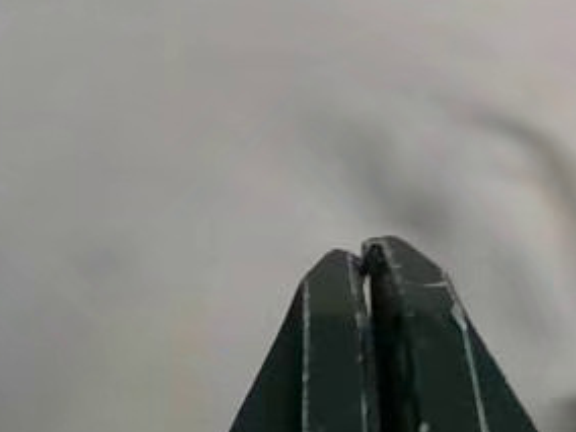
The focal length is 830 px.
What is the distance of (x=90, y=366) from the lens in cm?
18.2

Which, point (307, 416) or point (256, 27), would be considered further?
point (256, 27)

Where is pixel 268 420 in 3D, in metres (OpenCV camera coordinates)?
(-0.002, 0.019, 0.077)

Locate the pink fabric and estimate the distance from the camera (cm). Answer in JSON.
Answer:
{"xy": [153, 108], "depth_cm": 22.7}

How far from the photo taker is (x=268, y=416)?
0.254ft

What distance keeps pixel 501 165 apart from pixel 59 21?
0.142 m

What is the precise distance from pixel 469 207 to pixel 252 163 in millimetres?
59

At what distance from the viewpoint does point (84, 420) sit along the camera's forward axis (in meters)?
0.177

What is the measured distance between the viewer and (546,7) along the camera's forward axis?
270 millimetres

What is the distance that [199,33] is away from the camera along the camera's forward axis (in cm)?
24.7

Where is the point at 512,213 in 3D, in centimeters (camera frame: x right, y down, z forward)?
(6.0, -0.1, 21.8)

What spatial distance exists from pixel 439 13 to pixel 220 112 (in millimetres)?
83

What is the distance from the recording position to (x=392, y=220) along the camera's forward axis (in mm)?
210

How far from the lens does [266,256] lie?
0.654 feet

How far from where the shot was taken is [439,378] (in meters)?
0.075

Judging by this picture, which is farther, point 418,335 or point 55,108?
point 55,108

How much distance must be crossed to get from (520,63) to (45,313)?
0.154 meters

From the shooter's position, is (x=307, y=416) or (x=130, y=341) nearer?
(x=307, y=416)
